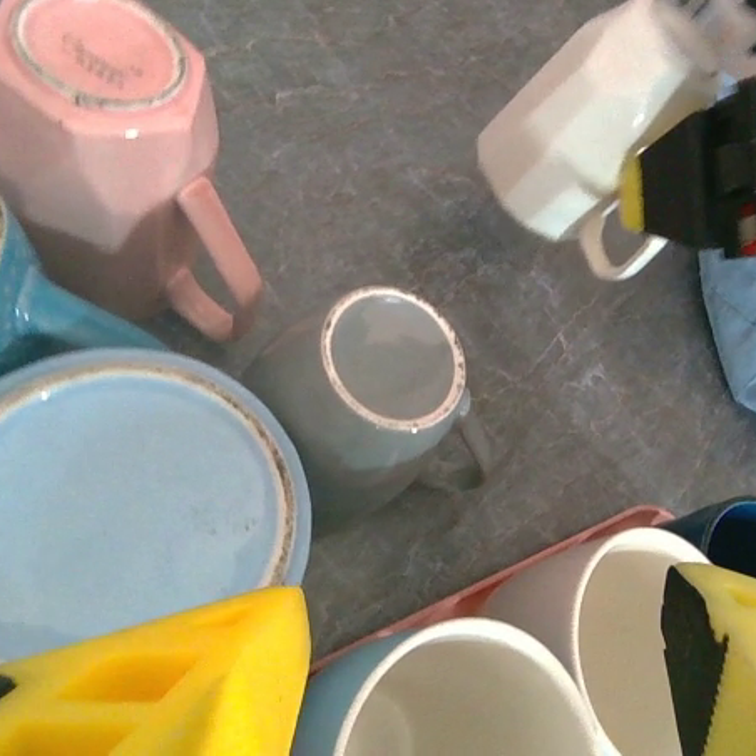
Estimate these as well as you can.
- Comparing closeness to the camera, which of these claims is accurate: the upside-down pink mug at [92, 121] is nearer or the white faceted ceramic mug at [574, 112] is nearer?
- The upside-down pink mug is nearer
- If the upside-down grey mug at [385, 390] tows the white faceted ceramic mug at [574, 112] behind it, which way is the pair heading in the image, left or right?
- Left
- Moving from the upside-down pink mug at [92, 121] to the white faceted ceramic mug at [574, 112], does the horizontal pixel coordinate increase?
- Yes
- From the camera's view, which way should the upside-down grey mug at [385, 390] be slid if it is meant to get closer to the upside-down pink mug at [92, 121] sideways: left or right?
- Left
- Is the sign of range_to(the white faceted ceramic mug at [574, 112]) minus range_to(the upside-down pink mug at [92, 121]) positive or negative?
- Positive
